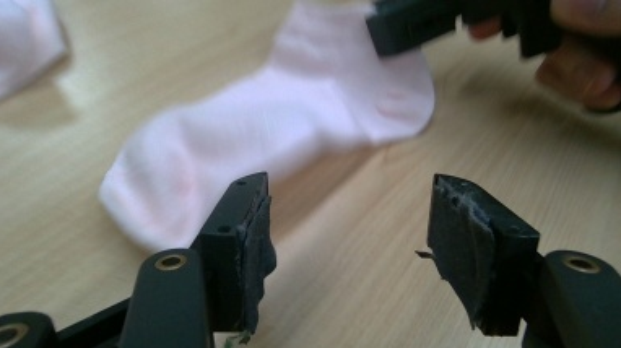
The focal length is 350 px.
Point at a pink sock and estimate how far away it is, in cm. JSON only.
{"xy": [330, 100], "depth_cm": 19.2}
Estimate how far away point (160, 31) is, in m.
0.209
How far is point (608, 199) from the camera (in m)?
0.200
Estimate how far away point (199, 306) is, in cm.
5.8
